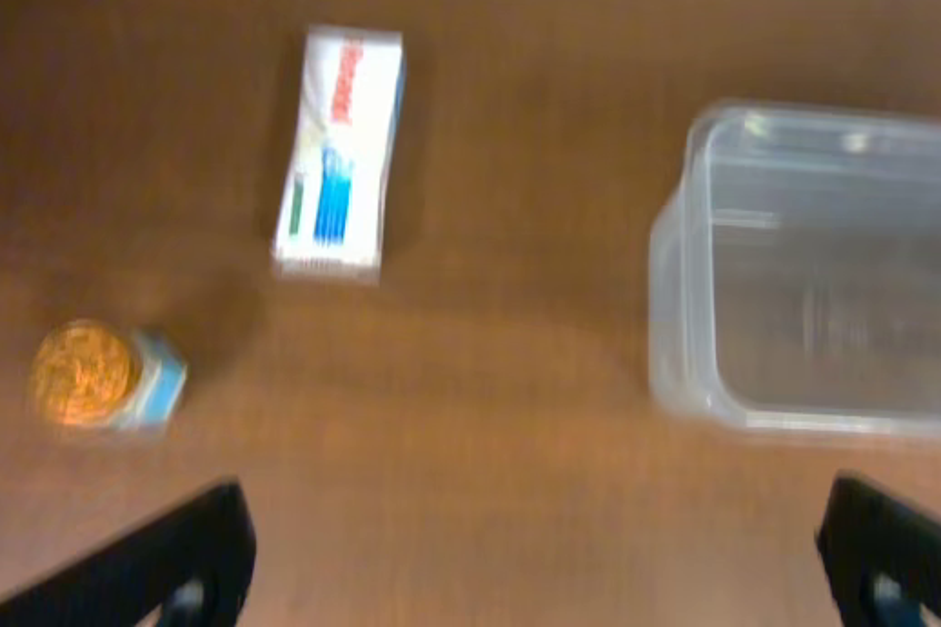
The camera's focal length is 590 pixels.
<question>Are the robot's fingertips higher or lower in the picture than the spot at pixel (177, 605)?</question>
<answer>higher</answer>
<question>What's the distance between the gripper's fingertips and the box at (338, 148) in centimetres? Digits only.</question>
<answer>25.0</answer>
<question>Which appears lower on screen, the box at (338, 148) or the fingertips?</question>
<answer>the fingertips</answer>
